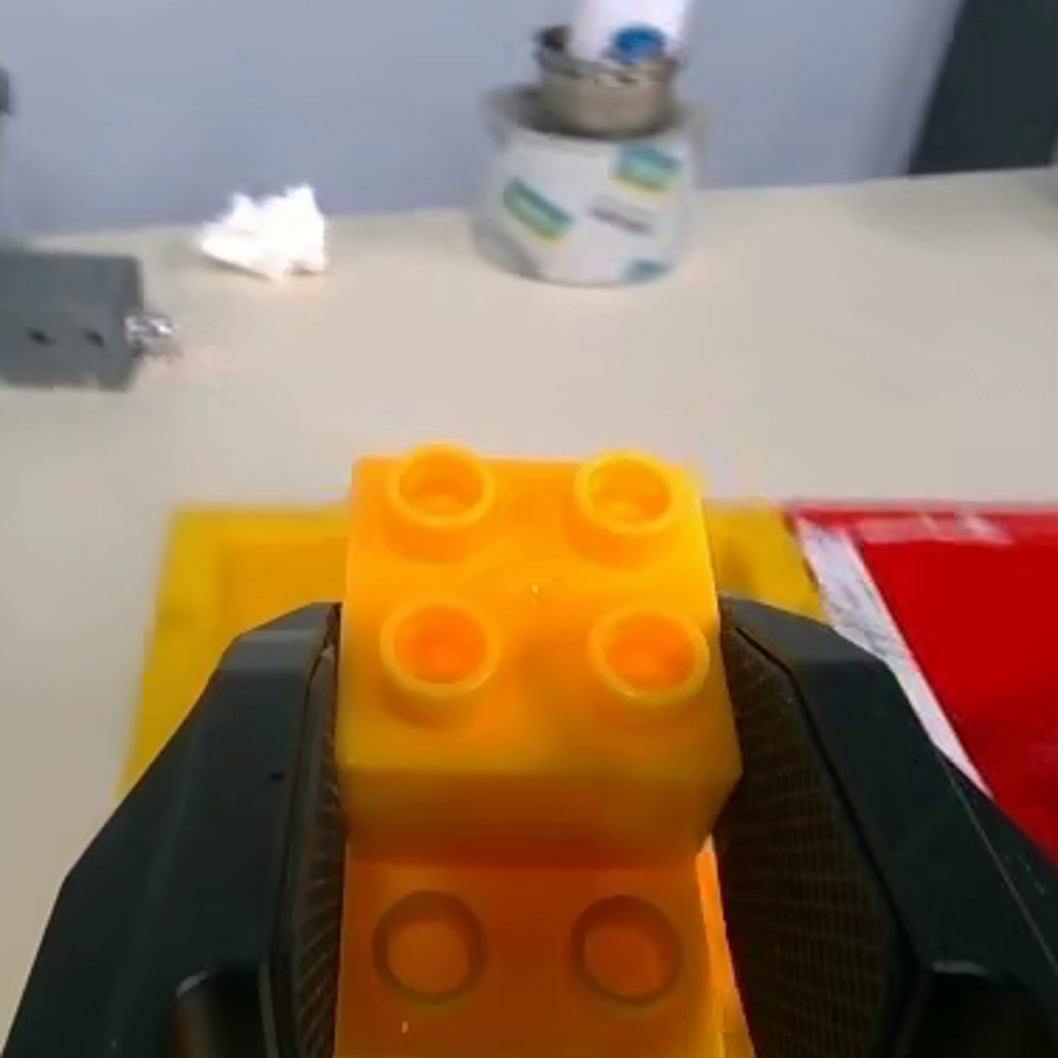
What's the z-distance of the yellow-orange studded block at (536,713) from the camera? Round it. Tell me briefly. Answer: Roughly 9 cm from the viewpoint.
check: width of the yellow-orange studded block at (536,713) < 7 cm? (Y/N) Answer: Y
